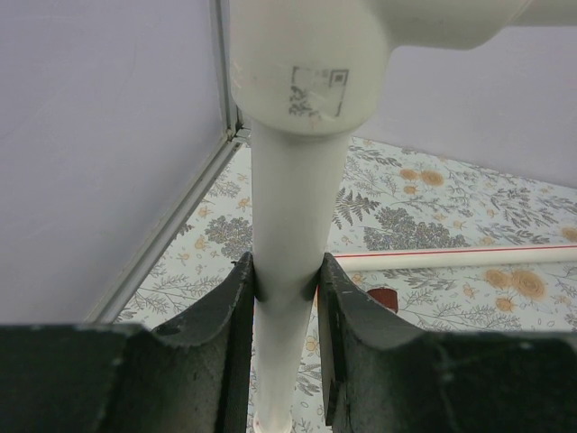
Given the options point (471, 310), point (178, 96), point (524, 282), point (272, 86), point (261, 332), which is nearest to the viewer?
point (272, 86)

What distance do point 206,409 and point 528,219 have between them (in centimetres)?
62.0

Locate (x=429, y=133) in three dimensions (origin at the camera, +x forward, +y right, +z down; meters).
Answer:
(0.624, 0.240, -0.150)

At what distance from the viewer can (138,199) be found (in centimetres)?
49.8

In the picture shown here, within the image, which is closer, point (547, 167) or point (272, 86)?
point (272, 86)

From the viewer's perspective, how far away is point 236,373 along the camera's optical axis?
8.4 centimetres

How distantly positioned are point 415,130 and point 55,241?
566mm

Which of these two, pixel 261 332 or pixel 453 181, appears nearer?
pixel 261 332

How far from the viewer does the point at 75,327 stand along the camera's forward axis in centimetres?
3.4

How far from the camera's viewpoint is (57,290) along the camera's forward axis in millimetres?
393

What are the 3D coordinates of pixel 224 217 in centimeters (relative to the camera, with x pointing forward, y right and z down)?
(51.8, -10.2, 0.0)

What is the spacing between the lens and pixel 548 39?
477 millimetres

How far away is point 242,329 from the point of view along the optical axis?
0.096 meters

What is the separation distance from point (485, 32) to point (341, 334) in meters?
0.071

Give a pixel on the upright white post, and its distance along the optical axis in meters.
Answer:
(288, 189), 0.090 meters

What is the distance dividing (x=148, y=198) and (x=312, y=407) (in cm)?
36.2

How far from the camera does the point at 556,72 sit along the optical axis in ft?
1.642

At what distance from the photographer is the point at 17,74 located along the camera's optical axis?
292 millimetres
